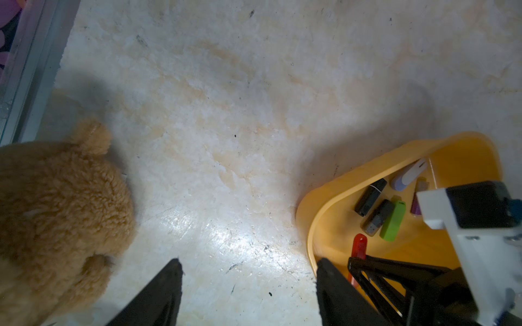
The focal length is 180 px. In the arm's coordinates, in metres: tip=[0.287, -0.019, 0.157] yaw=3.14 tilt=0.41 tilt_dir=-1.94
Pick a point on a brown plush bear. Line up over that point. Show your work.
Brown plush bear: at (68, 223)
Going straight down, the gripper lands at: (236, 195)
Error right in the image ≈ -0.137 m
Error up in the image ≈ 0.004 m
Image right, in the arm's axes = (cos(yaw), sin(yaw)) = (cos(3.14), sin(3.14)) = (-1.000, 0.002)
Image up, in the arm's axes = (-sin(yaw), cos(yaw)) = (-0.002, -1.000)
Move = error right × image right + error up × image up = -0.137 × (-1.000, 0.002) + 0.004 × (-0.002, -1.000) = (0.137, -0.004) m
Target = tip + move = (0.287, -0.019) + (0.137, -0.004) = (0.424, -0.023) m
Length of the move = √(0.137² + (-0.004)²) = 0.137 m
Lined up already (within 0.02 m)? 0.137 ≥ 0.02, so no
